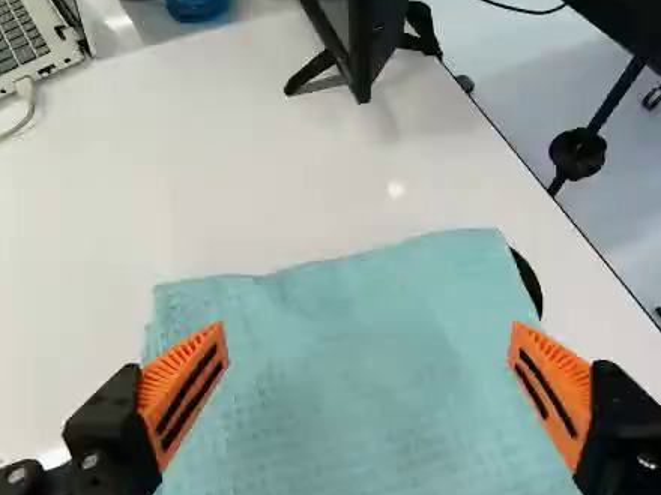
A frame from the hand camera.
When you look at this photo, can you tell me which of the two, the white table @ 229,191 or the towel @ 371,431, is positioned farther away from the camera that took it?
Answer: the white table
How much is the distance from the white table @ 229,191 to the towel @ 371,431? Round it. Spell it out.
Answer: twenty-one centimetres
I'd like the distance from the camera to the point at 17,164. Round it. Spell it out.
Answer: thirty-three centimetres
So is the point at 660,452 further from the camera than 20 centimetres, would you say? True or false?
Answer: false
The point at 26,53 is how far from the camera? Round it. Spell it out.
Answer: thirty-eight centimetres
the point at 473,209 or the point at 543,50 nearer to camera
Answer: the point at 473,209
